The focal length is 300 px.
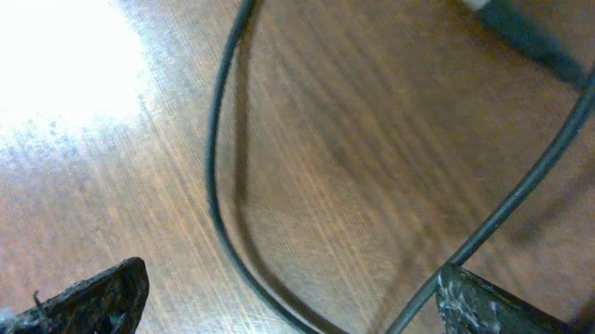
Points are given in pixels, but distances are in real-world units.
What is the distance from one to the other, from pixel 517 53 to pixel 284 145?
0.093m

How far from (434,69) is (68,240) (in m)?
0.177

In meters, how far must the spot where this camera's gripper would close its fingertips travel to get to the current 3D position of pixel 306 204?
0.034

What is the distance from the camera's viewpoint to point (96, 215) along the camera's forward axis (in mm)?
138

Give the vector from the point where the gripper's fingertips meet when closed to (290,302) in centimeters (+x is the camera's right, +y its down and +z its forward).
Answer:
(-0.2, 2.2, 3.0)

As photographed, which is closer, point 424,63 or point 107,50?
point 424,63

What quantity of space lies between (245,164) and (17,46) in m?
0.126

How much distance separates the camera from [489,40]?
0.364 feet

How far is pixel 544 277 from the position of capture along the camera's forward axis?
0.109 m

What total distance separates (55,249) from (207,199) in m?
0.081

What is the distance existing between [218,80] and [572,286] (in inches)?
6.13

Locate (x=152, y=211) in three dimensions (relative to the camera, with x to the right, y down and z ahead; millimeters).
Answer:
(-63, 20, 133)

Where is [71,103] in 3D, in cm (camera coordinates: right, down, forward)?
(-10.4, -2.9, 13.9)

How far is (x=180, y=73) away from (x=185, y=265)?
0.084 m

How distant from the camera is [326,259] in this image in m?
0.122

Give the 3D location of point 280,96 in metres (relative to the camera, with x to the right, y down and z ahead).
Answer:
(-0.006, -0.028, 0.124)

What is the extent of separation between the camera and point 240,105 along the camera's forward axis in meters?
0.126

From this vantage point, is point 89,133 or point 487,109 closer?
point 487,109

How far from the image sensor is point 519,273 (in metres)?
0.111

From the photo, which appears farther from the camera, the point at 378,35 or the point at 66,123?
the point at 66,123

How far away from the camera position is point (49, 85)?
14.0cm

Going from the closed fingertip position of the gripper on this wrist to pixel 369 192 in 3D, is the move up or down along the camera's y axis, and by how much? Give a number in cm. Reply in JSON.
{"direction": "up", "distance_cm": 2.4}

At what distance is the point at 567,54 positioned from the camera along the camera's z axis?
107 mm

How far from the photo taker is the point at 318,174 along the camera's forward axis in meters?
0.122

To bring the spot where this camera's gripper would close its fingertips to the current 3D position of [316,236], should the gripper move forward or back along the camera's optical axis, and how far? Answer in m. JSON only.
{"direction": "forward", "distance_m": 0.027}
